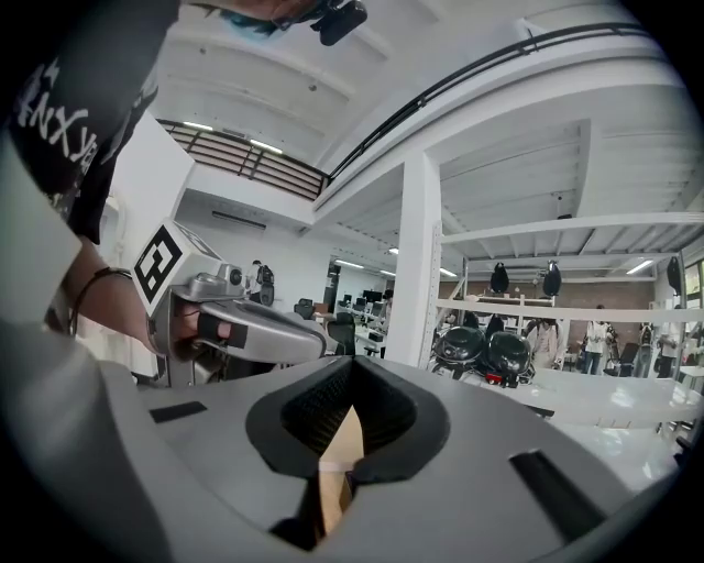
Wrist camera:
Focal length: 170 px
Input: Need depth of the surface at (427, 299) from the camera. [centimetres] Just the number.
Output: 103.7
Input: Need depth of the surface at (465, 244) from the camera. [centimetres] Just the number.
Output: 102.1
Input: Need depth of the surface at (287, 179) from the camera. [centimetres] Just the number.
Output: 299.5
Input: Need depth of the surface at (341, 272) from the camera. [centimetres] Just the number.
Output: 500.8
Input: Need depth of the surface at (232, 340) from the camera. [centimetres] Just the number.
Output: 11.4
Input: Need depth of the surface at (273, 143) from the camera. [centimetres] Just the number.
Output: 440.4
